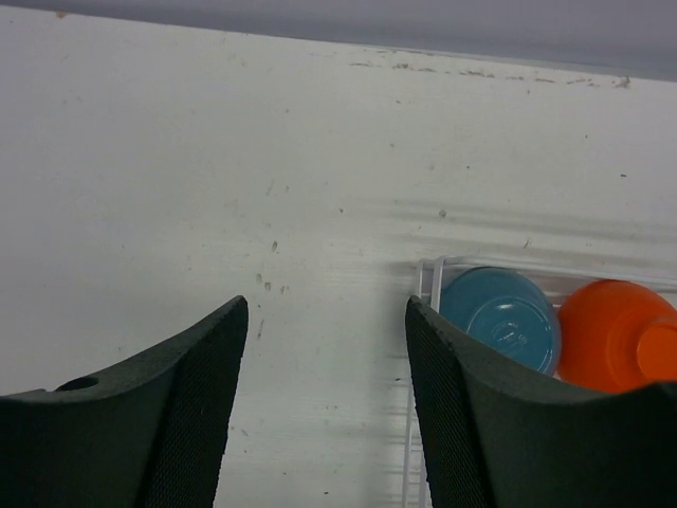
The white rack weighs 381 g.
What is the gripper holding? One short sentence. The gripper isn't holding anything.
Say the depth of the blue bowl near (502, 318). 12.1 inches
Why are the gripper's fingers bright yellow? They're black, not yellow.
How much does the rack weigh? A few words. 381 g
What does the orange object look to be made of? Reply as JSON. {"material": "plastic"}
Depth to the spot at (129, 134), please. 15.1 inches
